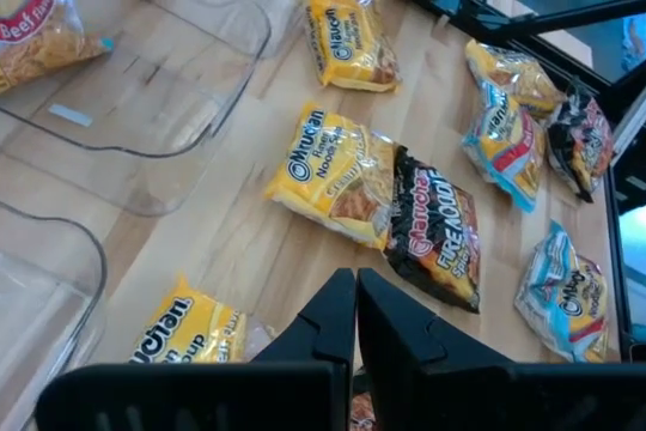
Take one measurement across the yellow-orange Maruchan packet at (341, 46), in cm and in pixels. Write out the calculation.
True size ~ 9.3 cm
Opposite edges: (310, 46), (389, 46)
Apparent size = 389 - 310 = 79 px
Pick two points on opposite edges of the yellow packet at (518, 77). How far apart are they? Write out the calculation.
True size ~ 15.4 cm
Opposite edges: (467, 43), (558, 104)
Apparent size = sqrt((558 - 467)**2 + (104 - 43)**2) = 110 px
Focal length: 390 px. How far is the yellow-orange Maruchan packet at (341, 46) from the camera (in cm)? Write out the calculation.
Depth = focal length * true size / apparent size = 390 * 9.3 / 79 = 45.9 cm
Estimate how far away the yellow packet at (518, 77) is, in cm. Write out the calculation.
Depth = focal length * true size / apparent size = 390 * 15.4 / 110 = 54.6 cm
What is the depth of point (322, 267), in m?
0.34
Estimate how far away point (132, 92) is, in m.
0.35
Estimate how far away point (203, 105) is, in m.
0.38
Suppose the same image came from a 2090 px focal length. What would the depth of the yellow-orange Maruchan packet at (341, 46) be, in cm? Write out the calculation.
Depth = focal length * true size / apparent size = 2090 * 9.3 / 79 = 246.0 cm
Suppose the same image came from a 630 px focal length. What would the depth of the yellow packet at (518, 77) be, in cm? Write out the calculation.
Depth = focal length * true size / apparent size = 630 * 15.4 / 110 = 88.2 cm
